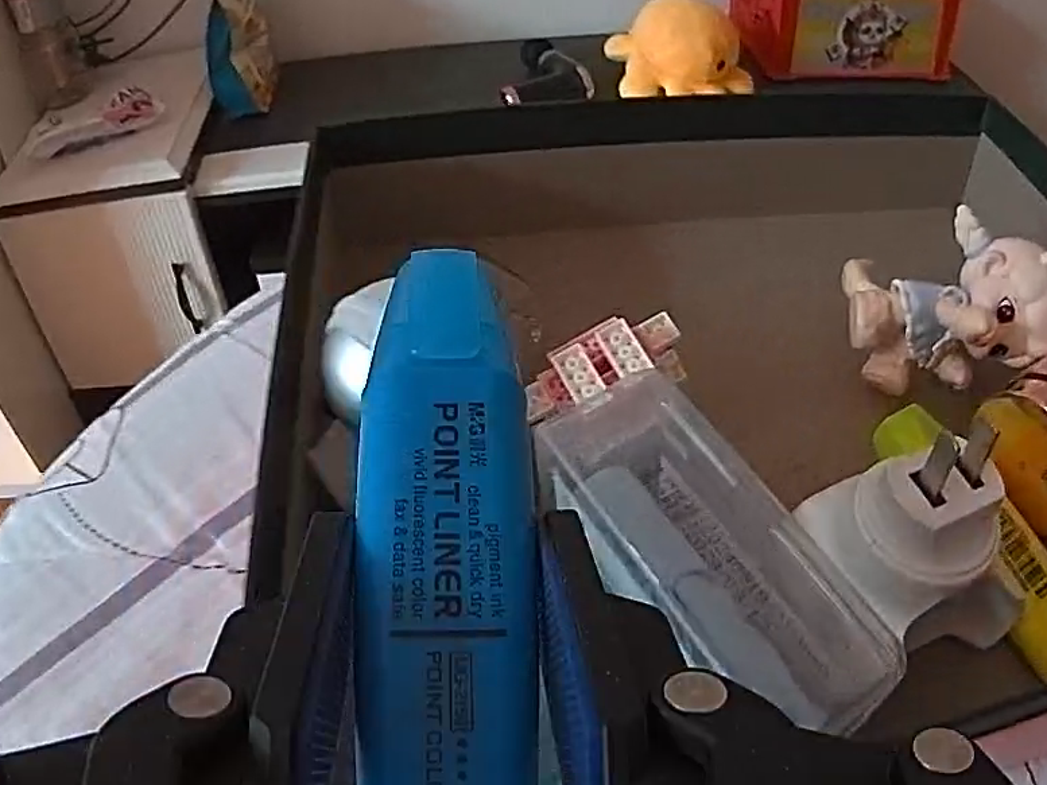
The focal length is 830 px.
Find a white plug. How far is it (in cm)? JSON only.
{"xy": [907, 528], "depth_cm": 15.0}
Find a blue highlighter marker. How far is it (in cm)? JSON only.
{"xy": [442, 431], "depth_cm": 11.5}
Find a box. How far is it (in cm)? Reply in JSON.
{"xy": [861, 30], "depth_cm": 105.1}
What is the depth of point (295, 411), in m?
0.206
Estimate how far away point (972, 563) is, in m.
0.147
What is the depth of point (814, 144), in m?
0.298
